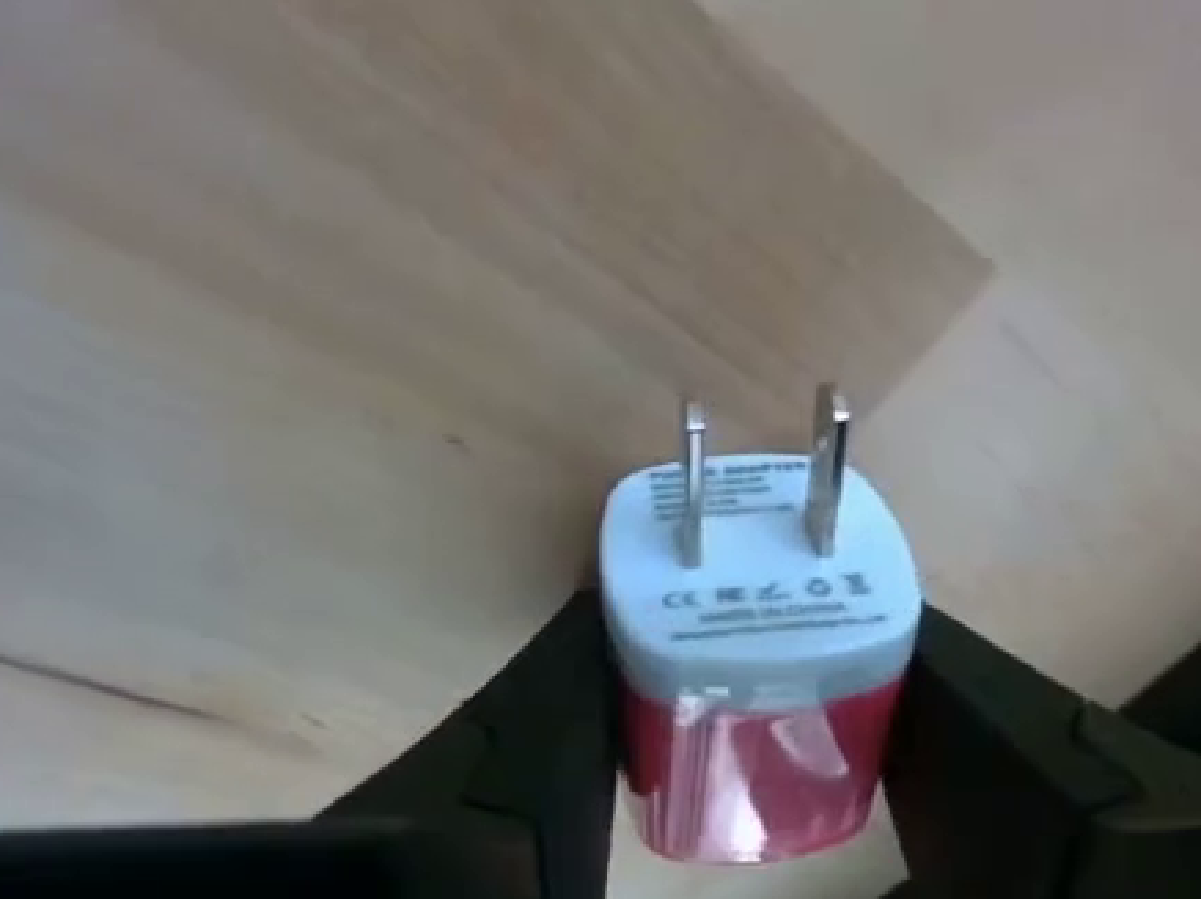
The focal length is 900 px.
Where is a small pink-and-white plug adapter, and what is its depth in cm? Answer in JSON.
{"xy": [759, 586], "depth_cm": 8.4}
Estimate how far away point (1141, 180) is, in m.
0.088
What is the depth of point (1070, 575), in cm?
12.2
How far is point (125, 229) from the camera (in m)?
0.072
